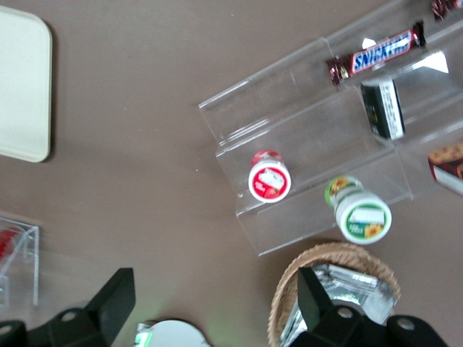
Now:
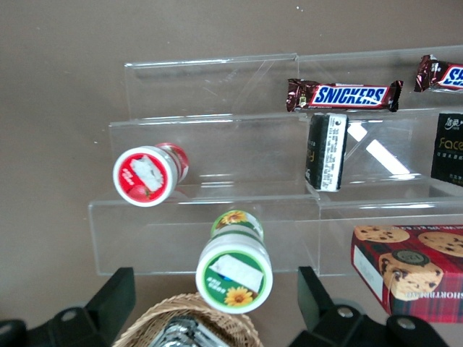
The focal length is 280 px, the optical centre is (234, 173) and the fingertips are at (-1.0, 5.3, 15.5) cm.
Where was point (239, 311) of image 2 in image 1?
[375, 239]
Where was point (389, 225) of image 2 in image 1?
[454, 141]
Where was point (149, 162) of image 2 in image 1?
[270, 171]
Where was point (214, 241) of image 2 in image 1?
[342, 204]
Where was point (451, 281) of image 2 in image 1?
out of view
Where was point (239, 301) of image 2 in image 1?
[373, 233]
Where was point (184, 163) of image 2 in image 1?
[281, 160]
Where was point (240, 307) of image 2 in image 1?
[375, 236]
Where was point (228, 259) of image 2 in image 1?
[358, 211]
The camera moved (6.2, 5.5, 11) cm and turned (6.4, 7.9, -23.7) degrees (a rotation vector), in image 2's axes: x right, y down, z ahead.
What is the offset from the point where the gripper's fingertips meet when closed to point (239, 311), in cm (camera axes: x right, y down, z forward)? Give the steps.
In image 1: (375, 239)
Lens distortion: small
Corrected for the turn = (375, 239) rotated by (-6.4, -7.9, 23.7) degrees = (292, 312)
Parallax in x = 292 − 239 = 53 px
Pixels from centre = 292 − 234 = 58 px
Depth = (focal length × move right − pixels from centre × move ahead) ÷ parallax = (280 × 6.2 − 58 × 11) ÷ 53 = (1736 − 638) ÷ 53 = 1098 ÷ 53 = 20.7 cm
Right of the camera = (x − centre x) × depth ÷ focal length = (239 − 234) × 20.7 ÷ 280 = 0.4 cm
Down from the camera = (y − centre y) × depth ÷ focal length = (311 − 173) × 20.7 ÷ 280 = 10.2 cm
Offset = (right, down, depth) − fingertips = (0.4, 10.2, 20.7) − (-1.0, 5.3, 15.5) = (1.4, 4.9, 5.2) cm
Between the fingers? no
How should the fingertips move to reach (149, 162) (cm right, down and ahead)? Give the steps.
In image 1: (270, 171)
Lens distortion: small
Corrected for the turn = (270, 171) rotated by (-6.4, -7.9, 23.7) degrees = (224, 208)
Parallax in x = 224 − 149 = 75 px
Pixels from centre = 224 − 234 = -10 px
Depth = (focal length × move right − pixels from centre × move ahead) ÷ parallax = (280 × 6.2 − (-10) × 11) ÷ 75 = (1736 − (-110)) ÷ 75 = 1846 ÷ 75 = 24.6 cm
Right of the camera = (x − centre x) × depth ÷ focal length = (149 − 234) × 24.6 ÷ 280 = -7.5 cm
Down from the camera = (y − centre y) × depth ÷ focal length = (162 − 173) × 24.6 ÷ 280 = -1.0 cm
Offset = (right, down, depth) − fingertips = (-7.5, -1.0, 24.6) − (-1.0, 5.3, 15.5) = (-6.5, -6.3, 9.1) cm
Between the fingers? no
